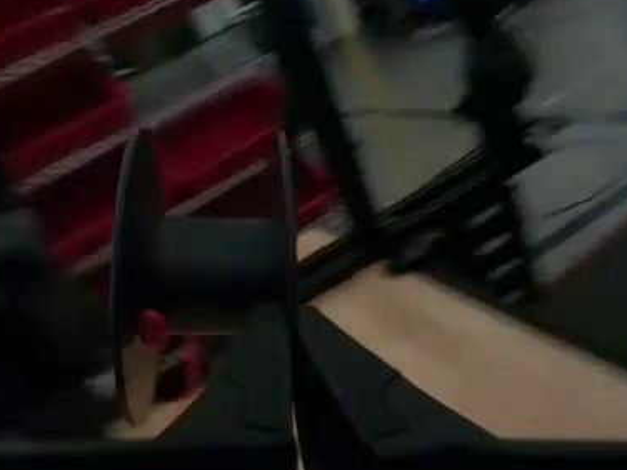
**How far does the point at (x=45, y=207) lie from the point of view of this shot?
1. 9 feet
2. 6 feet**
2

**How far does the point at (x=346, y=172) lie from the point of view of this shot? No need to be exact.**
2 feet

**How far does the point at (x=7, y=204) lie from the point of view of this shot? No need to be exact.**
1 foot

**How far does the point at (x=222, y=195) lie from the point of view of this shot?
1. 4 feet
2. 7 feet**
2

